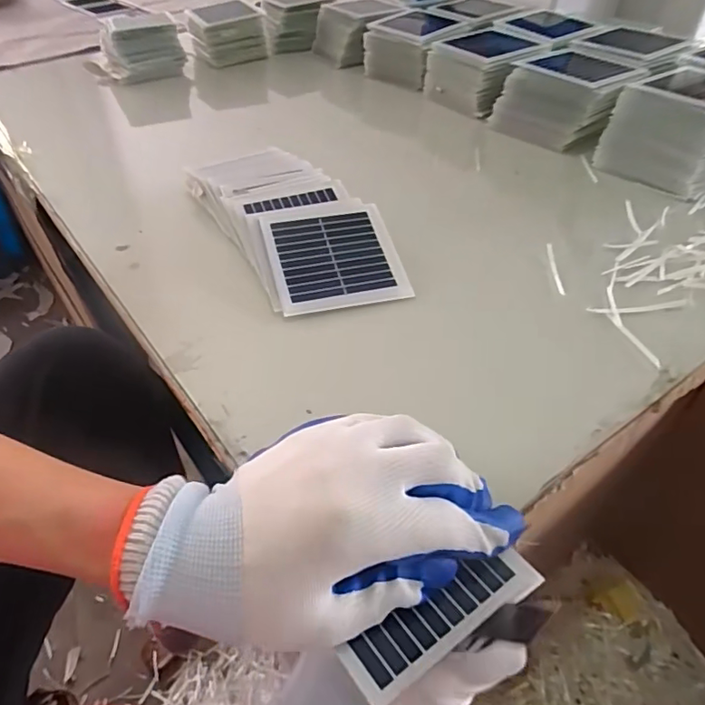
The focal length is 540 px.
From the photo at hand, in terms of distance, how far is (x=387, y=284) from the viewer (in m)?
0.394

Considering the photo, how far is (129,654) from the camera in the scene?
90.4cm

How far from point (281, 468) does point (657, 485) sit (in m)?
0.800

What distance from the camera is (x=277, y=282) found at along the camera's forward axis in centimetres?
38.2

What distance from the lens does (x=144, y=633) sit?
0.939 m

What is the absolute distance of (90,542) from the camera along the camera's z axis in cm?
21.4

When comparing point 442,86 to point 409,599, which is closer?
point 409,599

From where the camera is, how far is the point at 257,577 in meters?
0.201

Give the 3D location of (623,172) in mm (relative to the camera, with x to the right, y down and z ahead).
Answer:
(247, -170, 536)

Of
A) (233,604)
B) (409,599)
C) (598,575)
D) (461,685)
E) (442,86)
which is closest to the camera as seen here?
(233,604)

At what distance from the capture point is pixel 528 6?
748 millimetres

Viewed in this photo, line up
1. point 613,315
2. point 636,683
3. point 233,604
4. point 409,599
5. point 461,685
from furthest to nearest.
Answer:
point 636,683
point 613,315
point 461,685
point 409,599
point 233,604

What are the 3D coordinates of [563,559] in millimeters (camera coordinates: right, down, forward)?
(348, 352, 992)

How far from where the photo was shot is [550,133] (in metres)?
0.569

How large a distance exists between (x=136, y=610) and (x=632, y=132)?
0.548 meters

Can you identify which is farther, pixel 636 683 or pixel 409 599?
pixel 636 683

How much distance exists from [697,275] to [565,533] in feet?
2.303

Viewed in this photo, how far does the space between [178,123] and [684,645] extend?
113.8 centimetres

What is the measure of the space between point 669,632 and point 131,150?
3.736ft

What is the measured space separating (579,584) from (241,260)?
0.871 m

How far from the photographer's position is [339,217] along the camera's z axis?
421mm

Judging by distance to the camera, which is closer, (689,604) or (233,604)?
(233,604)

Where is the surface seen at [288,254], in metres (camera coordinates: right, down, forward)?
(-0.051, -0.074, 0.396)
